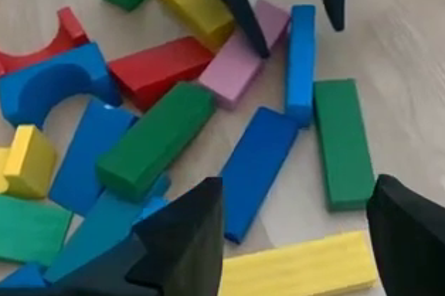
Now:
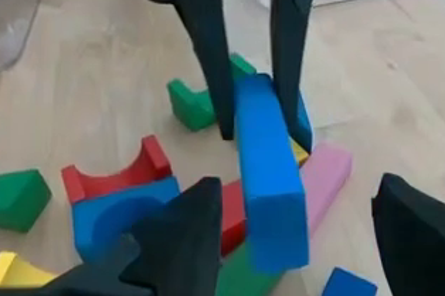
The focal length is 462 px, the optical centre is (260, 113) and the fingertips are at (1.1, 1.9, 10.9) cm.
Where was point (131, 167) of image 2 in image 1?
[52, 42]
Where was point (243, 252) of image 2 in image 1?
[161, 105]
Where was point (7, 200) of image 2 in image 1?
out of view
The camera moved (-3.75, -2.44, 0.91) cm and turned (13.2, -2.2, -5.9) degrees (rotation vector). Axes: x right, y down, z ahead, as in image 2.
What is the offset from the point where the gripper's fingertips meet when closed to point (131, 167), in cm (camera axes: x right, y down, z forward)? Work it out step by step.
In image 1: (52, 42)
Lens distortion: small
With the camera's turn undone = (52, 42) rotated by (-13.2, 2.2, 5.9) degrees = (78, 130)
Disparity in x = 78 - 131 = -53 px
Pixels from centre = 78 - 260 = -182 px
Depth = (focal length × move right - pixels from centre × move ahead) / disparity = (462 × (-3.75) - (-182) × 0.91) / (-53) = (-1732.5 - (-165.62)) / (-53) = -1566.88 / (-53) = 29.6 cm
Right of the camera = (x - centre x) × depth / focal length = (131 - 260) × 29.6 / 462 = -8.3 cm
Down from the camera = (y - centre y) × depth / focal length = (167 - 113) × 29.6 / 462 = 3.5 cm
Offset = (right, down, depth) - fingertips = (-8.3, 3.5, 29.6) - (1.1, 1.9, 10.9) = (-9.4, 1.6, 18.7) cm
Between the fingers? no
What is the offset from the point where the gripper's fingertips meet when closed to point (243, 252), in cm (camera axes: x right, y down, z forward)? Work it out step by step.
In image 1: (161, 105)
Lens distortion: small
With the camera's turn undone = (161, 105) rotated by (-13.2, 2.2, 5.9) degrees = (173, 203)
Disparity in x = 173 - 243 = -70 px
Pixels from centre = 173 - 260 = -87 px
Depth = (focal length × move right - pixels from centre × move ahead) / disparity = (462 × (-3.75) - (-87) × 0.91) / (-70) = (-1732.5 - (-79.17)) / (-70) = -1653.33 / (-70) = 23.6 cm
Right of the camera = (x - centre x) × depth / focal length = (243 - 260) × 23.6 / 462 = -0.9 cm
Down from the camera = (y - centre y) × depth / focal length = (252 - 113) × 23.6 / 462 = 7.1 cm
Offset = (right, down, depth) - fingertips = (-0.9, 7.1, 23.6) - (1.1, 1.9, 10.9) = (-2.0, 5.2, 12.7) cm
Between the fingers? no
